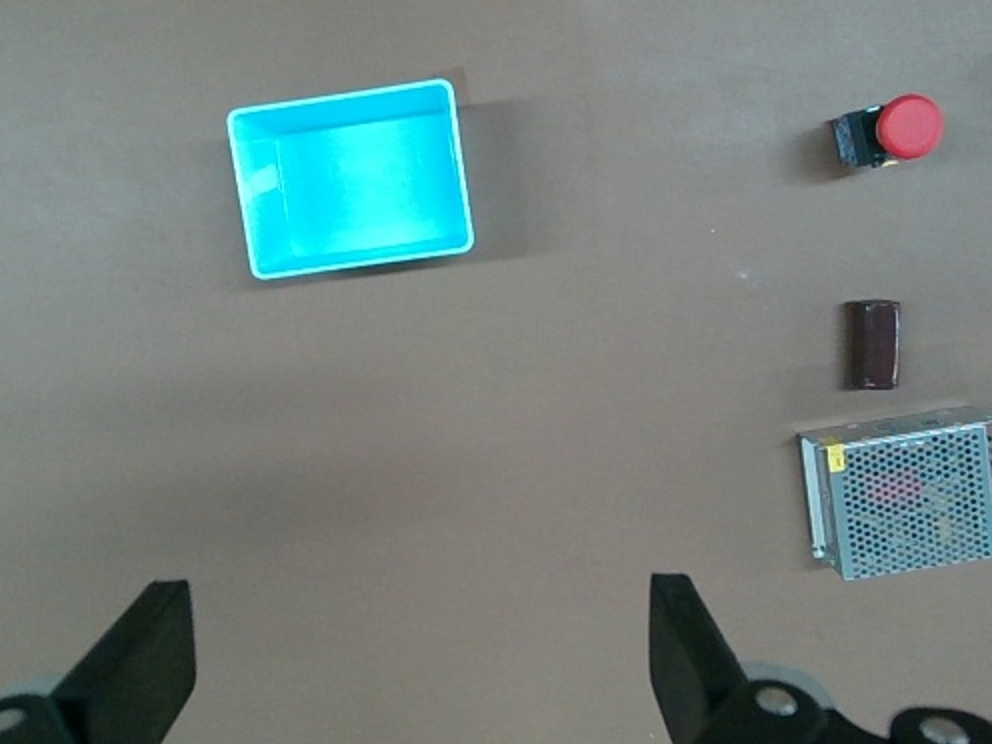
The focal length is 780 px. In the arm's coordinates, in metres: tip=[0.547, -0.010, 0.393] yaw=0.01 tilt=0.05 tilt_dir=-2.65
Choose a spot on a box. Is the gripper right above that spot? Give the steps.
Box: at (351, 179)
Spot straight below the gripper: (487, 324)
Gap right in the picture ≈ -0.096 m
Gap up in the picture ≈ 0.107 m
Picture right, in the arm's axes = (cos(yaw), sin(yaw)) = (cos(0.01), sin(0.01)) = (1.000, 0.010)
Picture up, in the arm's axes = (-sin(yaw), cos(yaw)) = (-0.010, 1.000)
Move = gap right × picture right + gap up × picture up = -0.096 × (1.000, 0.010) + 0.107 × (-0.010, 1.000) = (-0.097, 0.106) m
Goal = tip + move = (0.547, -0.010) + (-0.097, 0.106) = (0.450, 0.096) m
Distance to move = √((-0.097)² + 0.106²) = 0.144 m
Lined up (within 0.02 m)? 0.144 ≥ 0.02, so no
